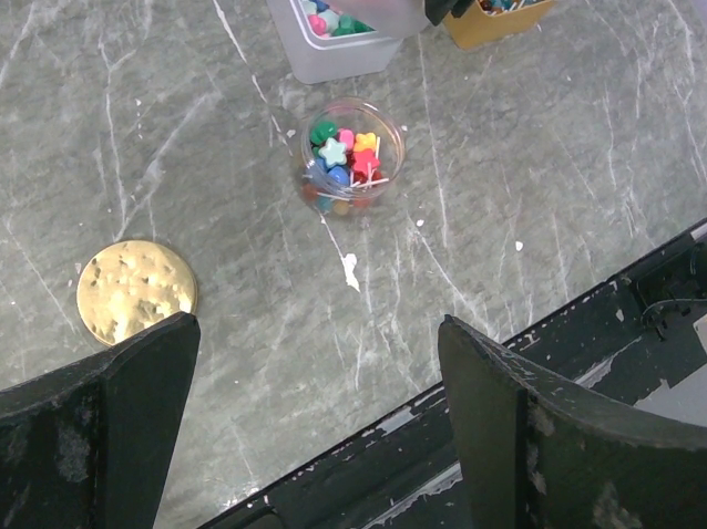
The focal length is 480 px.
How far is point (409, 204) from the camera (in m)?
0.44
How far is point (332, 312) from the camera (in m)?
0.40
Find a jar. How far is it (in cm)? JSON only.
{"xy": [338, 196], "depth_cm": 39.3}
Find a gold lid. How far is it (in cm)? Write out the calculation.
Pixel: (135, 288)
Endpoints: (78, 308), (187, 265)
Apparent size = sqrt((187 - 78)**2 + (308 - 265)**2) = 117 px
Real size ~ 8.2 cm
Distance from the camera = focal length * real size / apparent size = 480 * 8.2 / 117 = 33.6 cm
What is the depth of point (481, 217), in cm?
46.3
